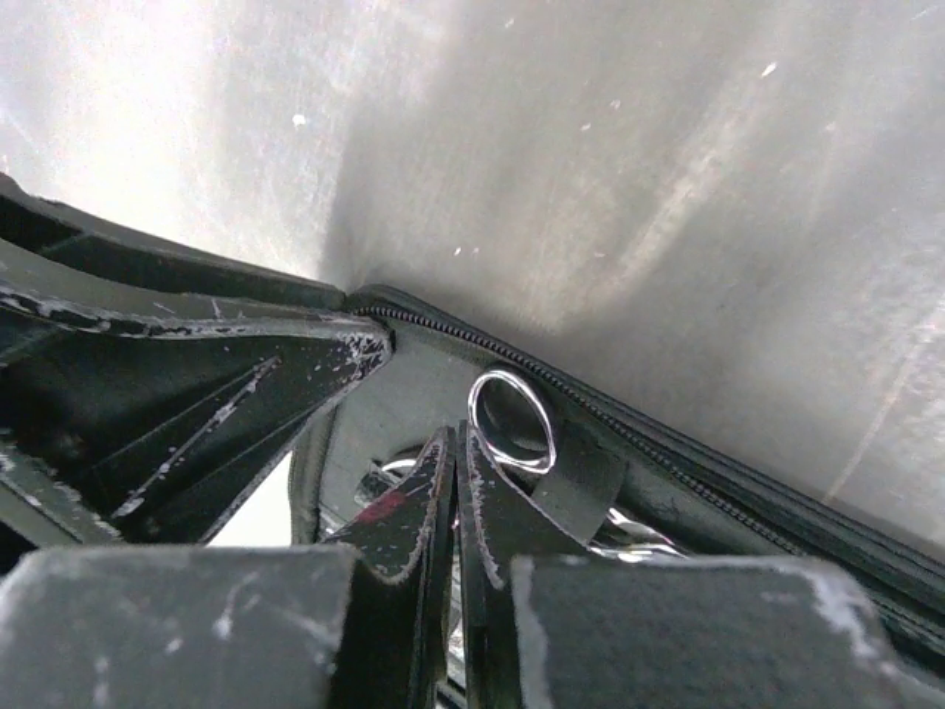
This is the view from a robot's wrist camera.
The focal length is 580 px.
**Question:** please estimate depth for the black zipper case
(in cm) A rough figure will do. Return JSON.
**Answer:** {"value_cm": 12}

